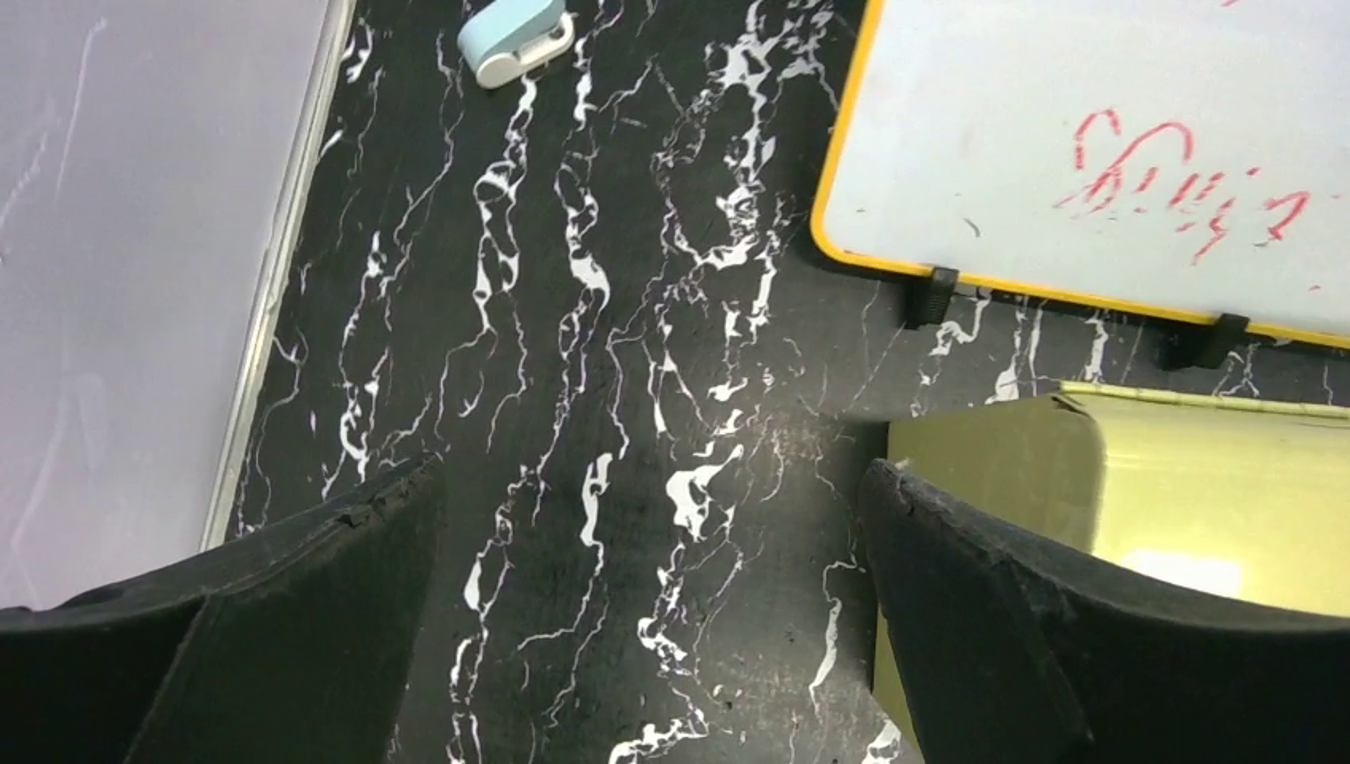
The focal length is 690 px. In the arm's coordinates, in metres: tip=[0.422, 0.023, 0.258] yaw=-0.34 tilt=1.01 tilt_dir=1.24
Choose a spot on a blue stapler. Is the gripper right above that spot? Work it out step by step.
Blue stapler: at (518, 32)
Spot straight below the gripper: (666, 475)
Error right in the picture ≈ -0.083 m
Error up in the picture ≈ 0.242 m
Picture right, in the arm's axes = (cos(yaw), sin(yaw)) = (cos(-0.34), sin(-0.34)) = (0.943, -0.333)
Picture up, in the arm's axes = (-sin(yaw), cos(yaw)) = (0.333, 0.943)
Move = error right · picture right + error up · picture up = -0.083 · (0.943, -0.333) + 0.242 · (0.333, 0.943) = (0.002, 0.256) m
Goal = tip + move = (0.422, 0.023) + (0.002, 0.256) = (0.424, 0.279) m
Distance to move = √(0.002² + 0.256²) = 0.256 m
Lined up (within 0.02 m)? 0.256 ≥ 0.02, so no
